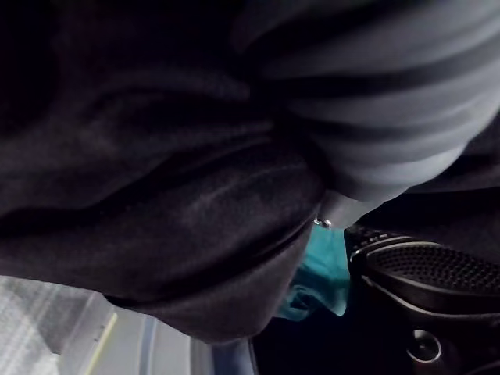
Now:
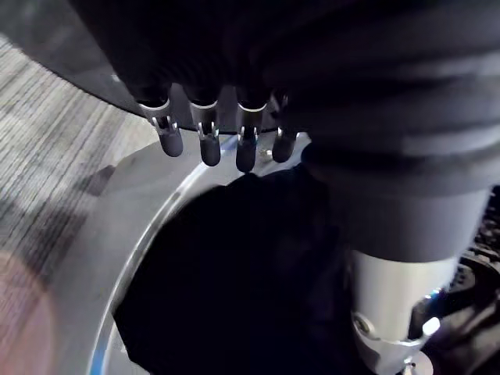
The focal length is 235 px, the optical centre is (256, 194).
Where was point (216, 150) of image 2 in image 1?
moved
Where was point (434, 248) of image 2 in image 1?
moved
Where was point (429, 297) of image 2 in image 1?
moved
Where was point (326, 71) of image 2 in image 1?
on the gripper
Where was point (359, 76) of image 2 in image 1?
on the gripper
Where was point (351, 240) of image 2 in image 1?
on the gripper
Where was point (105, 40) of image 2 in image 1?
on the gripper
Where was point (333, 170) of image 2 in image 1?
on the gripper
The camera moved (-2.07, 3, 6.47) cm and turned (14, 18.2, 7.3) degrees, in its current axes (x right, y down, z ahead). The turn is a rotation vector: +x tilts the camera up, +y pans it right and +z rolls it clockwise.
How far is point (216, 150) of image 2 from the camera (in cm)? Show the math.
Same point in image 1: it moved, so can't triangulate
Depth by eye ≈ 15.7 cm
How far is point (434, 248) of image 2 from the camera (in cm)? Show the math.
Same point in image 1: it moved, so can't triangulate
Depth by eye ≈ 6.8 cm
